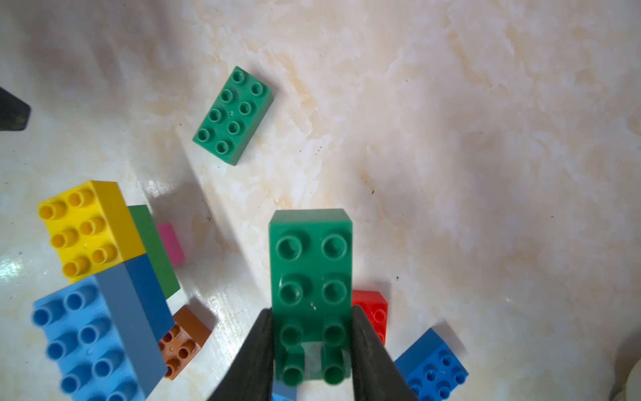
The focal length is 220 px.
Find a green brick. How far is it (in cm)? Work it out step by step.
Position in the image: (234, 116)
Opposite edges: (212, 154), (256, 79)
Span in pixels = sqrt((256 - 212)**2 + (154 - 79)**2) = 87 px
Real span ~ 6.2 cm
Depth = focal length * real span / span in pixels = 220 * 6.2 / 87 = 15.7 cm
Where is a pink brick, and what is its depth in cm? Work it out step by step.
Position in the image: (165, 230)
Opposite edges: (163, 224), (179, 263)
Span in pixels = sqrt((179 - 163)**2 + (263 - 224)**2) = 42 px
Real span ~ 3.2 cm
Depth = focal length * real span / span in pixels = 220 * 3.2 / 42 = 16.8 cm
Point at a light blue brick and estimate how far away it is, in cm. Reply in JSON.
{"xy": [90, 318], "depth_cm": 10.8}
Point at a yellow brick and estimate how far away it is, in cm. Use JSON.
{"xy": [87, 219], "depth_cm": 12.2}
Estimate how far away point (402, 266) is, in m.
0.196
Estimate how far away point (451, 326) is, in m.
0.197
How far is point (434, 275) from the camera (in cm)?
19.7
